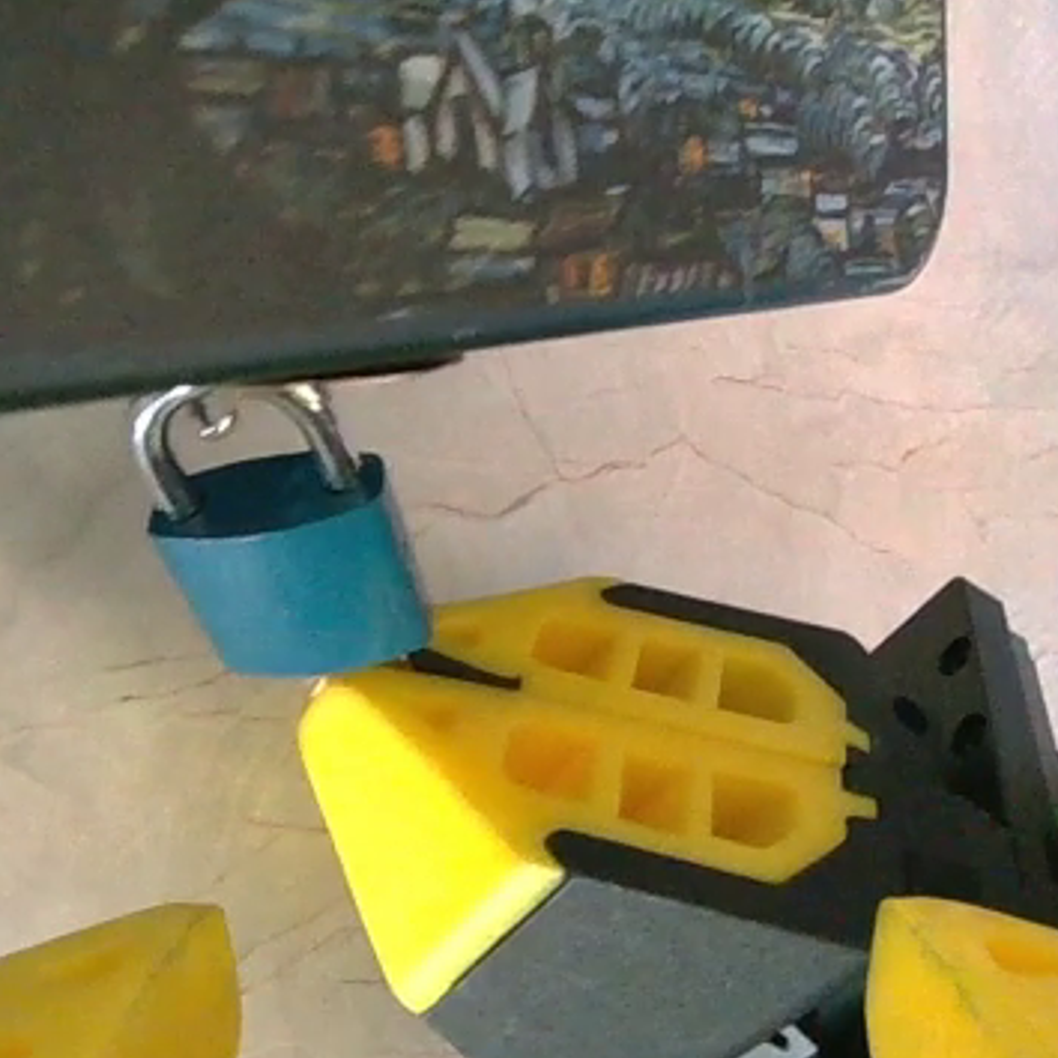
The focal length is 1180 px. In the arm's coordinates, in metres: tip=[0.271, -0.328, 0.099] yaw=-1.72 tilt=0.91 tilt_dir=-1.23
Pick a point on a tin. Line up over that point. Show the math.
Tin: pixel (590, 70)
Spot straight below the gripper: (70, 778)
Error right in the image: about 0.007 m
Error up in the image: about 0.071 m
Image right, in the arm's axes = (cos(yaw), sin(yaw)) = (cos(-1.72), sin(-1.72)) = (-0.149, -0.989)
Image up, in the arm's axes = (-sin(yaw), cos(yaw)) = (0.989, -0.149)
Move = error right * image right + error up * image up = 0.007 * (-0.149, -0.989) + 0.071 * (0.989, -0.149) = (0.069, -0.018) m
Goal = tip + move = (0.271, -0.328) + (0.069, -0.018) = (0.340, -0.346) m
Distance to move = sqrt(0.069^2 + (-0.018)^2) = 0.071 m
Lined up already (within 0.02 m)? 0.071 >= 0.02, so no
